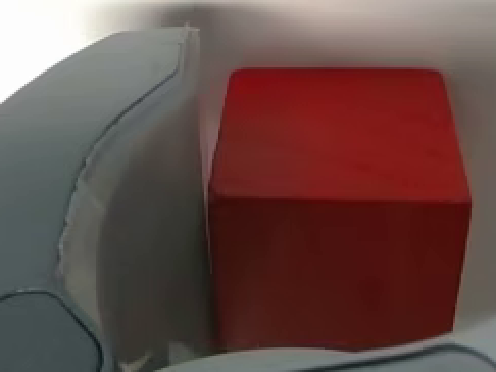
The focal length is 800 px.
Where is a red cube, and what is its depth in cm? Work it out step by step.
Location: (339, 213)
Edges: (209, 208), (470, 208)
Size in pixels = 470 − 209 = 261 px
Physical size ≈ 3.7 cm
Depth = focal length × physical size ÷ size in pixels = 800 × 3.7 ÷ 261 = 11.3 cm
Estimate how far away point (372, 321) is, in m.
0.12
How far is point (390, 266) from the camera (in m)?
0.12
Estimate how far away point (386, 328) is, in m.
0.12
